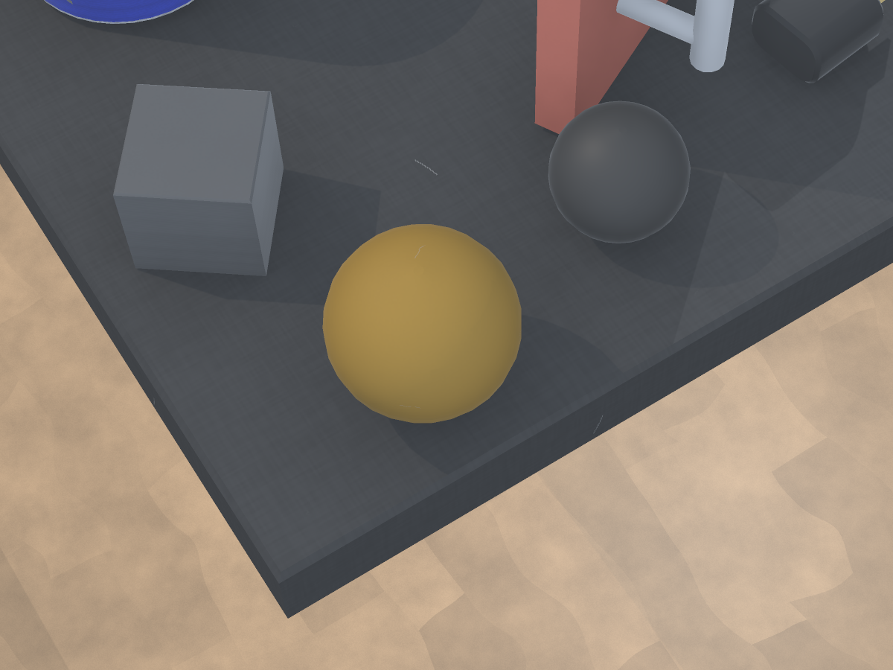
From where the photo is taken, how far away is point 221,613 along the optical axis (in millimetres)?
1498

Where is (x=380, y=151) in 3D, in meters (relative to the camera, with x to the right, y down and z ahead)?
(-0.021, -0.059, 0.617)

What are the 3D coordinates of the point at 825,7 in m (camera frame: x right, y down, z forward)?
(0.121, -0.105, 0.616)

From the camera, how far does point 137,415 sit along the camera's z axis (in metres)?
1.589

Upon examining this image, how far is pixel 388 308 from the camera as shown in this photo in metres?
0.524

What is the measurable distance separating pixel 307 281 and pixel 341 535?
8.6 cm

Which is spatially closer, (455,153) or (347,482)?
(347,482)

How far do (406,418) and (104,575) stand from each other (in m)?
1.022

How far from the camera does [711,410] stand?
157.7 cm

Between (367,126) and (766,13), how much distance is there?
5.22 inches

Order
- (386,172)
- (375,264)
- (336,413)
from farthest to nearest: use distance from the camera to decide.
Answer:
1. (386,172)
2. (336,413)
3. (375,264)

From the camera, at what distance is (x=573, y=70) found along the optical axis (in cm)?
58.4

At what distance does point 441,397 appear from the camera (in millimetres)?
532

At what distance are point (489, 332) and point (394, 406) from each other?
0.112 ft

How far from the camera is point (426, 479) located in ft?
1.830

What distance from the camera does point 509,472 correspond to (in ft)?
1.893

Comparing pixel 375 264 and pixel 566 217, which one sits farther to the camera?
pixel 566 217
